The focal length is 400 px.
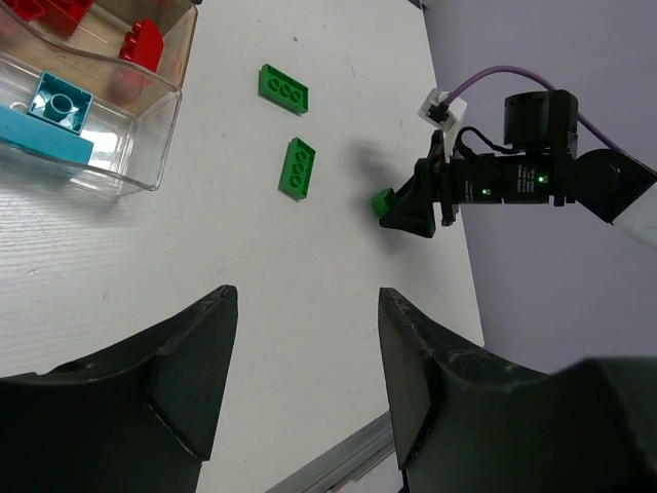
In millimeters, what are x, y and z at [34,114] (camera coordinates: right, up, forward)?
(-186, 88, 259)

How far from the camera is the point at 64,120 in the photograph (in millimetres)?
281

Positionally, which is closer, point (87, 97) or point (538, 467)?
point (538, 467)

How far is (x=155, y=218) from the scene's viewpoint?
335mm

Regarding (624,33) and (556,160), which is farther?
(624,33)

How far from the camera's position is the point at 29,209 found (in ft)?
0.889

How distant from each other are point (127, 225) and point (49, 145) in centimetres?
8.1

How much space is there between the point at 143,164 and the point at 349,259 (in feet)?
0.910

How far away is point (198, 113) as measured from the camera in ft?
1.244

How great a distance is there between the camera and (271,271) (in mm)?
415

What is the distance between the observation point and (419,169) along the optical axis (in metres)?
0.465

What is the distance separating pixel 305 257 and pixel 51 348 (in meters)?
0.254

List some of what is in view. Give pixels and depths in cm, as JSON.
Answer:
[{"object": "light blue brick", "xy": [46, 118], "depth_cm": 26.3}]

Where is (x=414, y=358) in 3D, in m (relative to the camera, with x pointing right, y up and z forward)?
(0.020, -0.024, 0.087)

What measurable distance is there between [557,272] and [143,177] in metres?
0.712

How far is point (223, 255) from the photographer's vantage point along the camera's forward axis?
0.376 metres

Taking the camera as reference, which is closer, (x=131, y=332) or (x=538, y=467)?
(x=538, y=467)

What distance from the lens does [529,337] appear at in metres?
0.766
